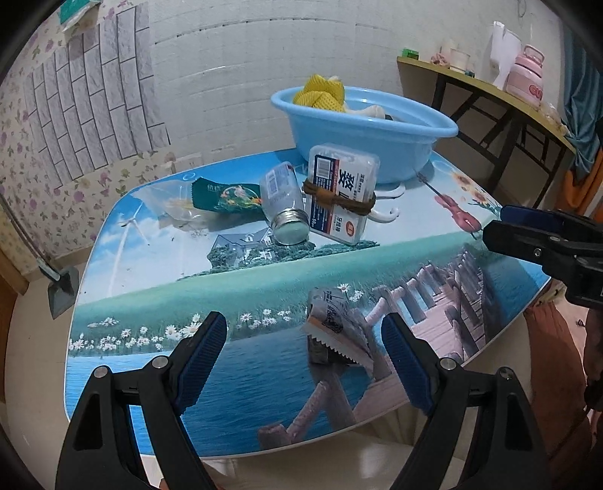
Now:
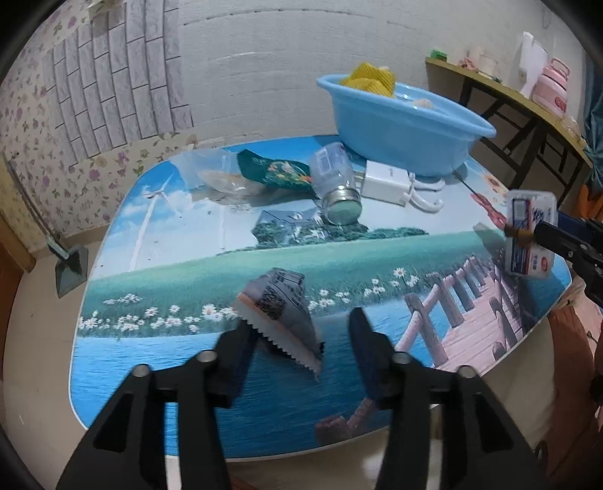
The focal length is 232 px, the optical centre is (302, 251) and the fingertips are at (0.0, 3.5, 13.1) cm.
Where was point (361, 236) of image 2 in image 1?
[307, 254]
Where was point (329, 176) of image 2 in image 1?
[276, 198]
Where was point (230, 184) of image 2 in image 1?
[187, 212]
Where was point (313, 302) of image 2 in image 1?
[257, 321]
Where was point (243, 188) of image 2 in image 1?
[199, 215]
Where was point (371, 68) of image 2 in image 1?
[320, 80]
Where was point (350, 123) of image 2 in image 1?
[303, 138]
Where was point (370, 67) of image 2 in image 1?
[319, 79]
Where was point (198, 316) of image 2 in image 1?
[162, 336]
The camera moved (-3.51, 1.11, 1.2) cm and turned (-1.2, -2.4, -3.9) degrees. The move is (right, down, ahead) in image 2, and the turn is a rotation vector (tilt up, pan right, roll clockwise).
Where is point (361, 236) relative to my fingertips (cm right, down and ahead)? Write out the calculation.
Match in image 1: (307, 254)
Lens distortion: small
With the camera's turn undone = (307, 254) rotated by (1.2, 2.4, 3.9) degrees = (317, 250)
Disparity in x = 317 - 361 = -44 px
Pixels from centre = 317 - 302 = 15 px
Depth = (focal length * move right - pixels from centre * move ahead) / disparity = (232 * (-3.51) - 15 * 1.2) / (-44) = (-814.32 - 18) / (-44) = -832.32 / (-44) = 18.9 cm
Right of the camera = (x - centre x) * depth / focal length = (361 - 302) * 18.9 / 232 = 4.8 cm
Down from the camera = (y - centre y) * depth / focal length = (236 - 251) * 18.9 / 232 = -1.2 cm
Offset = (right, down, depth) - fingertips = (4.8, -1.2, 18.9) - (0.0, 3.5, 13.1) = (4.8, -4.7, 5.8) cm
Between the fingers? no
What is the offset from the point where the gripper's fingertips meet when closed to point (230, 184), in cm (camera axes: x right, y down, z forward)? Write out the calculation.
Match in image 1: (187, 212)
Lens distortion: too large to triangulate
Depth ~ 20.9 cm
Right of the camera ~ -7.0 cm
Down from the camera ~ -6.5 cm
Offset = (right, down, depth) - fingertips = (-7.0, -6.5, 20.9) - (0.0, 3.5, 13.1) = (-7.0, -10.0, 7.8) cm
Between the fingers? no
